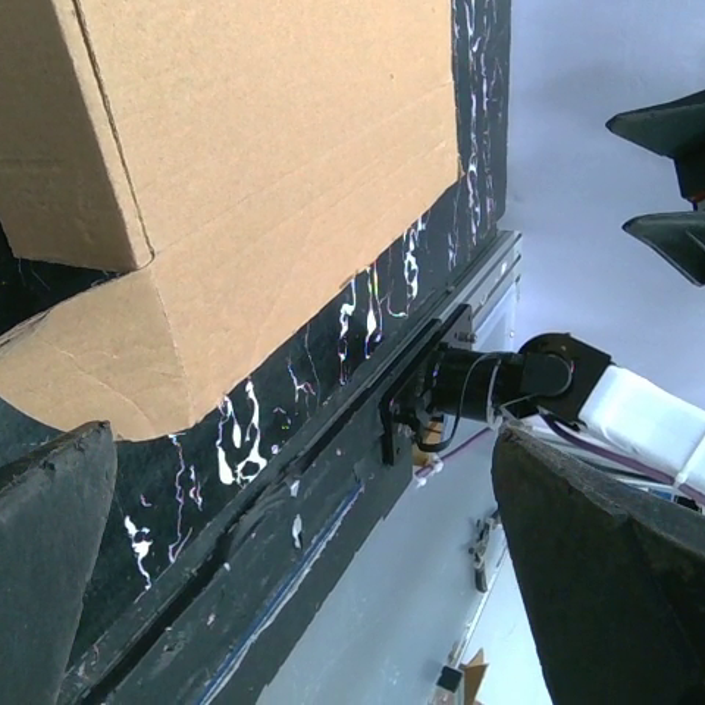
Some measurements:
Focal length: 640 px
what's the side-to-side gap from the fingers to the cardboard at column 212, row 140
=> left: 1in
